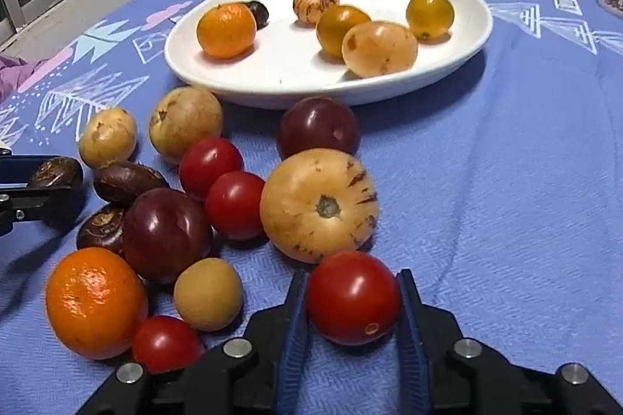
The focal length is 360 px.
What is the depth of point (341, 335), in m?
0.103
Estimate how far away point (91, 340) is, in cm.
9.7
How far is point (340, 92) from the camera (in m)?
0.174
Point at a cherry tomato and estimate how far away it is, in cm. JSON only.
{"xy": [354, 296], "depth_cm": 10.1}
